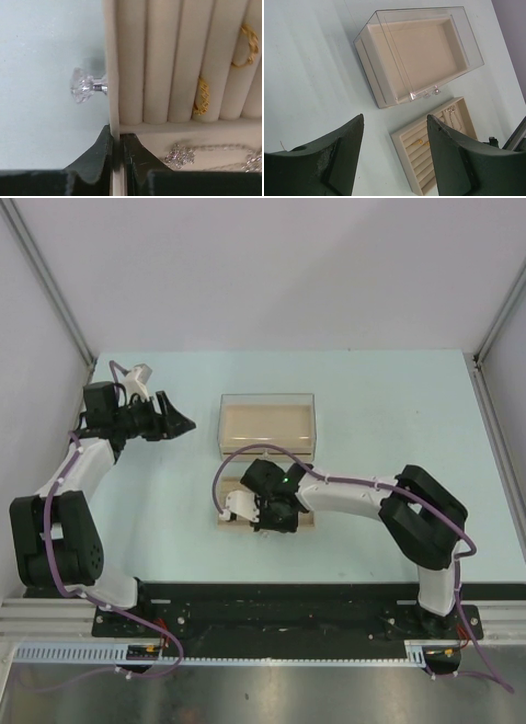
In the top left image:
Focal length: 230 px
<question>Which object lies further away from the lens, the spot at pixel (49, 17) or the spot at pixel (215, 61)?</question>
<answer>The spot at pixel (215, 61)</answer>
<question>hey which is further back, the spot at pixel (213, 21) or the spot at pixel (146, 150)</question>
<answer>The spot at pixel (213, 21)</answer>
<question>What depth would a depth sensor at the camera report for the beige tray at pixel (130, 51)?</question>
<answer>125 mm</answer>
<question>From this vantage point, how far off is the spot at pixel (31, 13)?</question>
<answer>107 mm</answer>
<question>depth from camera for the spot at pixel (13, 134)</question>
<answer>146 mm</answer>
